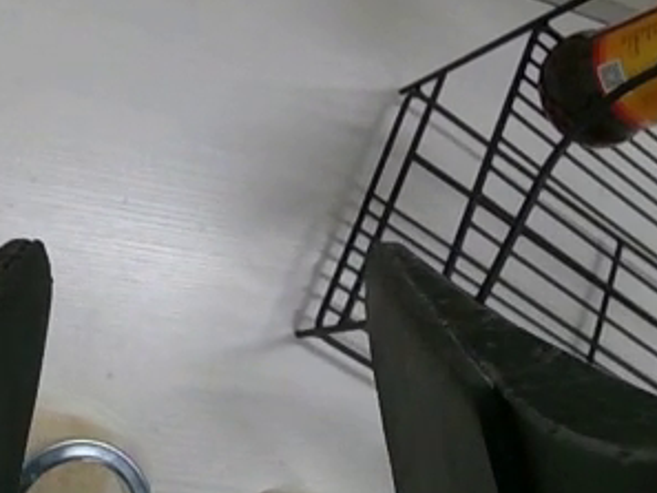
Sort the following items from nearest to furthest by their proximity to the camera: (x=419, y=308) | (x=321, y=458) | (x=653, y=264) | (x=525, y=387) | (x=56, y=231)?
(x=525, y=387) → (x=419, y=308) → (x=56, y=231) → (x=321, y=458) → (x=653, y=264)

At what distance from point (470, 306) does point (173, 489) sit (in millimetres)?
418

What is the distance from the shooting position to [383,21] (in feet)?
2.054

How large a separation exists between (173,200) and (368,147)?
0.151 meters

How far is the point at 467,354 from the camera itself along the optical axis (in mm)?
96

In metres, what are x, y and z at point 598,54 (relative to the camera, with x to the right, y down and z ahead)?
(0.138, -0.100, 0.454)

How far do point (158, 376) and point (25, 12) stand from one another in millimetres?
229

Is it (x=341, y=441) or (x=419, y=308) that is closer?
(x=419, y=308)

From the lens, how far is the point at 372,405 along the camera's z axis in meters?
0.573

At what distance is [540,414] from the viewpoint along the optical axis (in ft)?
0.253

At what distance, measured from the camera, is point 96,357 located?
484 mm

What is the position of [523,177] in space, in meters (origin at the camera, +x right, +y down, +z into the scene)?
(0.145, -0.053, 0.667)

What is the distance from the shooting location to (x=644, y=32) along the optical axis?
427 millimetres

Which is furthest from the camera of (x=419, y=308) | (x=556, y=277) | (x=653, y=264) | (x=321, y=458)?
(x=653, y=264)

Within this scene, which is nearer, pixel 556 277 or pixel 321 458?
pixel 321 458

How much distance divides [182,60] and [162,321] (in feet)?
0.541

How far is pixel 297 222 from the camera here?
564 millimetres

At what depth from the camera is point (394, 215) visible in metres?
0.601

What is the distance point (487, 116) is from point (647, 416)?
601 mm

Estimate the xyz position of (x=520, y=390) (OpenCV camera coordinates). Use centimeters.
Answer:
(1.8, 1.3, 8.6)

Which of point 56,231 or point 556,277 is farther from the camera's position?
point 556,277

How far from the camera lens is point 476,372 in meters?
0.091

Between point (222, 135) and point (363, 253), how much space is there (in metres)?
0.120
